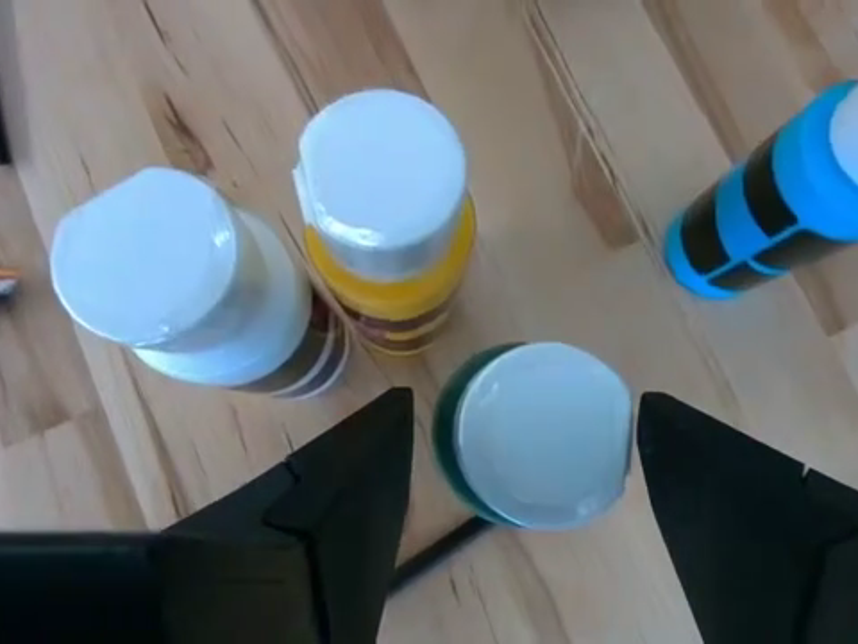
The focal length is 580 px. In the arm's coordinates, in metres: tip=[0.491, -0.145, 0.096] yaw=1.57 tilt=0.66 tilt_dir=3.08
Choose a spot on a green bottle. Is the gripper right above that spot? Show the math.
Green bottle: pixel (540, 435)
Going straight down, the gripper lands at: (532, 428)
Gap right in the image ≈ -0.002 m
Gap up in the image ≈ -0.004 m
Image right, in the arm's axes = (cos(yaw), sin(yaw)) = (cos(1.57), sin(1.57)) = (0.001, 1.000)
Image up, in the arm's axes = (-sin(yaw), cos(yaw)) = (-1.000, 0.001)
Move = gap right * image right + gap up * image up = -0.002 * (0.001, 1.000) + (-0.004) * (-1.000, 0.001) = (0.004, -0.002) m
Target = tip + move = (0.491, -0.145) + (0.004, -0.002) = (0.495, -0.147) m
Distance to move = sqrt(0.004^2 + (-0.002)^2) = 0.004 m
Lined up (within 0.02 m)? 0.004 < 0.02, so yes
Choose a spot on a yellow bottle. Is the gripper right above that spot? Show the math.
Yellow bottle: pixel (386, 213)
Going straight down, the gripper lands at: (532, 428)
Gap right in the image ≈ -0.026 m
Gap up in the image ≈ 0.029 m
Image right, in the arm's axes = (cos(yaw), sin(yaw)) = (cos(1.57), sin(1.57)) = (0.001, 1.000)
Image up, in the arm's axes = (-sin(yaw), cos(yaw)) = (-1.000, 0.001)
Move = gap right * image right + gap up * image up = -0.026 * (0.001, 1.000) + 0.029 * (-1.000, 0.001) = (-0.029, -0.026) m
Target = tip + move = (0.491, -0.145) + (-0.029, -0.026) = (0.462, -0.171) m
Distance to move = sqrt((-0.029)^2 + (-0.026)^2) = 0.039 m
Lined up (within 0.02 m)? 0.039 >= 0.02, so no
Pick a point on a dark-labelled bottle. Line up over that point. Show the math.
Dark-labelled bottle: pixel (172, 278)
Going straight down, the gripper lands at: (532, 428)
Gap right in the image ≈ -0.056 m
Gap up in the image ≈ 0.017 m
Image right, in the arm's axes = (cos(yaw), sin(yaw)) = (cos(1.57), sin(1.57)) = (0.001, 1.000)
Image up, in the arm's axes = (-sin(yaw), cos(yaw)) = (-1.000, 0.001)
Move = gap right * image right + gap up * image up = -0.056 * (0.001, 1.000) + 0.017 * (-1.000, 0.001) = (-0.017, -0.056) m
Target = tip + move = (0.491, -0.145) + (-0.017, -0.056) = (0.474, -0.201) m
Distance to move = sqrt((-0.017)^2 + (-0.056)^2) = 0.059 m
Lined up before the move (within 0.02 m)? 0.059 >= 0.02, so no
